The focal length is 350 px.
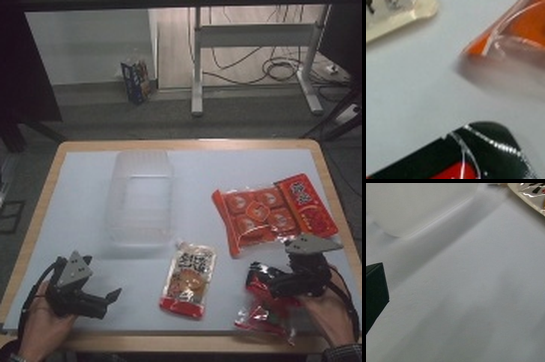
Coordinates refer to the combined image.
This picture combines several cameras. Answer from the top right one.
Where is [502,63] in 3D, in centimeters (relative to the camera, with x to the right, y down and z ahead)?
(2.5, -1.3, 18.2)

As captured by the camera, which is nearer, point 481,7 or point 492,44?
point 492,44

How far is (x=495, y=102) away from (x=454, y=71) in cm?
2.8

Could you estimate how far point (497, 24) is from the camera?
17.6 cm

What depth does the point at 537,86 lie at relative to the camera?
6.77 inches

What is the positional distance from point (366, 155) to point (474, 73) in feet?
0.213

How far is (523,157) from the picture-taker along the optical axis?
138 millimetres

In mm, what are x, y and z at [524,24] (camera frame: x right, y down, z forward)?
(35, -32, 171)

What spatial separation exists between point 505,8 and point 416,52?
59mm

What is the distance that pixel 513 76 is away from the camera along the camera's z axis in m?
0.177

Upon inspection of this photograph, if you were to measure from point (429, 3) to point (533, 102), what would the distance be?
3.30 inches

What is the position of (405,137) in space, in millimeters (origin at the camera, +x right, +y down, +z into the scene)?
(-22, 22, 165)

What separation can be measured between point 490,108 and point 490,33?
1.47 inches

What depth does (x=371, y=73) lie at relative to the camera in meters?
0.188

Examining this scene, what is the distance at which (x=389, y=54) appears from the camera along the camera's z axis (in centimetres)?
19.4

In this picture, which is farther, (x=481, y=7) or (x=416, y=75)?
(x=481, y=7)

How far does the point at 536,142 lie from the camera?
0.155 meters

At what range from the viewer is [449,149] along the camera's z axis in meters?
0.142

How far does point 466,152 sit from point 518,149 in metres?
0.021

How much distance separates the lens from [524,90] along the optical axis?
0.563 ft
